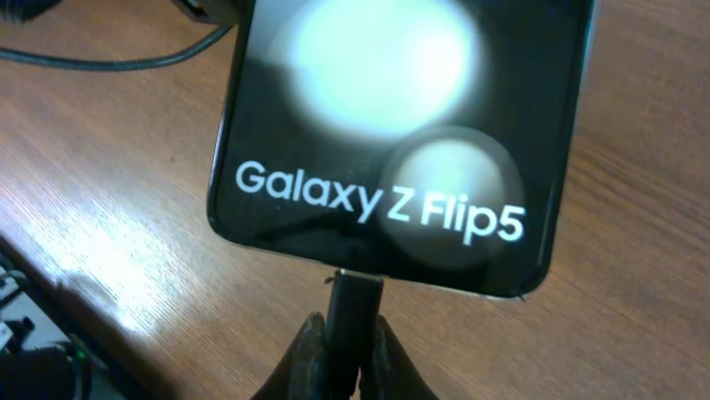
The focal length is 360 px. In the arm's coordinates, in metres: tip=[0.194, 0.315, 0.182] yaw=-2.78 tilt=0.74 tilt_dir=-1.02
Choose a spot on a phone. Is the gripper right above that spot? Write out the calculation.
Phone: pixel (397, 127)
Spot straight below the gripper: (351, 331)
Offset right in the image ≈ 0.015 m
Offset up in the image ≈ 0.039 m
Image right, in the arm's axes = (cos(yaw), sin(yaw)) = (cos(-2.78), sin(-2.78)) = (-0.935, -0.354)
Image up, in the arm's axes = (-sin(yaw), cos(yaw)) = (0.354, -0.935)
Move = offset right × image right + offset up × image up = 0.015 × (-0.935, -0.354) + 0.039 × (0.354, -0.935) = (0.000, -0.042) m
Target = tip + move = (0.194, 0.315) + (0.000, -0.042) = (0.194, 0.273) m
Distance to move = √(0.000² + (-0.042)²) = 0.042 m
Lined up (within 0.02 m)? 0.042 ≥ 0.02, so no
